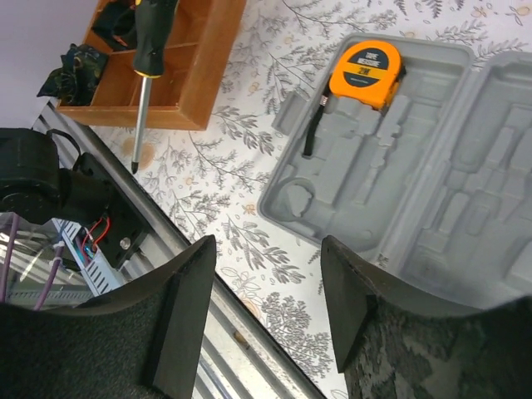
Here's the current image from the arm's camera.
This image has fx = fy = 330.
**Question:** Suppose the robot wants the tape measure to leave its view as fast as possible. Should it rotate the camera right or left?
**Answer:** left

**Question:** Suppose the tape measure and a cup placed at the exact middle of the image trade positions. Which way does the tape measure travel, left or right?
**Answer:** left

